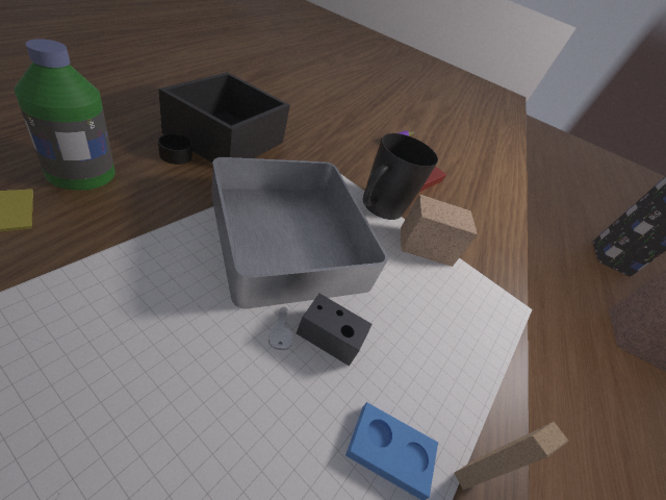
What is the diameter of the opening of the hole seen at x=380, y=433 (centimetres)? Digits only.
2
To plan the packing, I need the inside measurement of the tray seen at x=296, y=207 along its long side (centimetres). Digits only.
19
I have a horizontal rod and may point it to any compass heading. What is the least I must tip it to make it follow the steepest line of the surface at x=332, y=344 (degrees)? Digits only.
90
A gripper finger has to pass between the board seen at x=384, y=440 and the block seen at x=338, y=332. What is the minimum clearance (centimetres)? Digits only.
4
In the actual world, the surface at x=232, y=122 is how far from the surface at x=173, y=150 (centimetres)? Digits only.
16
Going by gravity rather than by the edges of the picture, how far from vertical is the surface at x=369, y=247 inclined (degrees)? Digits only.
0
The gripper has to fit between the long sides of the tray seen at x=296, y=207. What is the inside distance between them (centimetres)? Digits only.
16
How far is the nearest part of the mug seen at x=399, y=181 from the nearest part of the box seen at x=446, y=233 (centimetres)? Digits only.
1
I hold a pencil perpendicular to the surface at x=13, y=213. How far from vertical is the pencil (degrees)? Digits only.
0
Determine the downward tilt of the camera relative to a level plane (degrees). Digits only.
43
